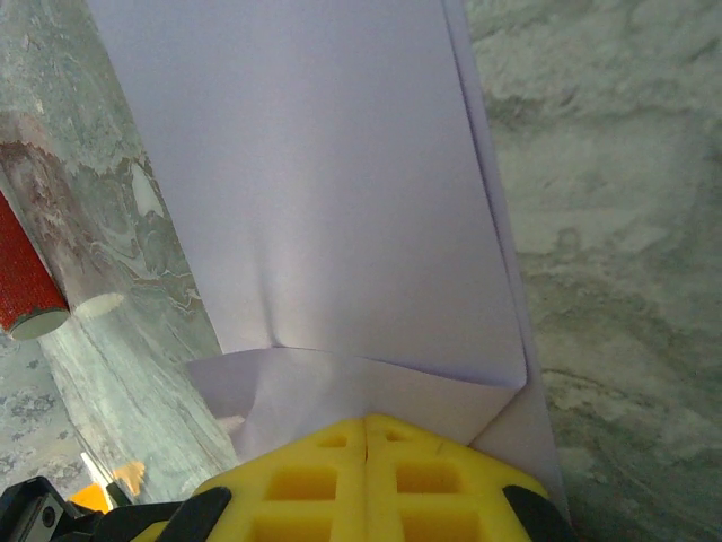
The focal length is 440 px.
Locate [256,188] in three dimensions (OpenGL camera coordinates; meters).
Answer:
(-0.023, 0.018, -0.095)

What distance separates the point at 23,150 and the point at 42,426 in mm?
527

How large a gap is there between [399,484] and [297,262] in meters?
0.047

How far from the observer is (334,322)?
0.091 metres

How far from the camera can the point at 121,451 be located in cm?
37.0

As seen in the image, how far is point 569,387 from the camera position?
0.059 meters

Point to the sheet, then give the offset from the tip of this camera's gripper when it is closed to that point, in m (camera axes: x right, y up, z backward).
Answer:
(328, 192), offset (-0.007, 0.050, 0.014)

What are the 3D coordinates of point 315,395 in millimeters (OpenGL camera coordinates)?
(-11, -30, -105)

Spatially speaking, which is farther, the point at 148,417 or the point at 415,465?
the point at 148,417

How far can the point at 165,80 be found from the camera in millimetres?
109

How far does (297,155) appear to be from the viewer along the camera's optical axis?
0.269 feet

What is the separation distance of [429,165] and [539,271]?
0.021 metres

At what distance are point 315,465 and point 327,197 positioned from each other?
4.6 centimetres

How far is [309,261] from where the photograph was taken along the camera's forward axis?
3.55 inches

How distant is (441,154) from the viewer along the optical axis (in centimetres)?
6.1

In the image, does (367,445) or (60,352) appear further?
(60,352)

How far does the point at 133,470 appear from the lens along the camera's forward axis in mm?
354

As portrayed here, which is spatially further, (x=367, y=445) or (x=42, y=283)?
(x=42, y=283)
